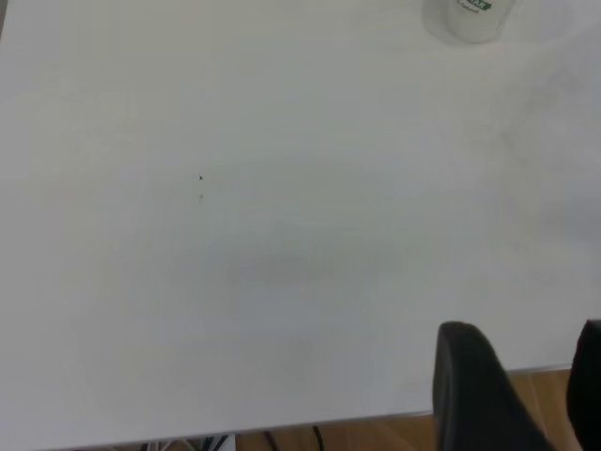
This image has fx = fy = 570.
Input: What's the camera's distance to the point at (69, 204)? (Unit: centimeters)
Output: 55 cm
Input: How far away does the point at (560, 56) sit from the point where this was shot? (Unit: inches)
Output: 24 in
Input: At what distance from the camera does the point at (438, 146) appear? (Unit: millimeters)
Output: 564 mm
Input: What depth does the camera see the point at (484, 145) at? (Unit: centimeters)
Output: 56 cm
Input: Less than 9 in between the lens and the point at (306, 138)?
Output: No
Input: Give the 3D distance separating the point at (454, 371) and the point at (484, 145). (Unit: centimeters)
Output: 49 cm
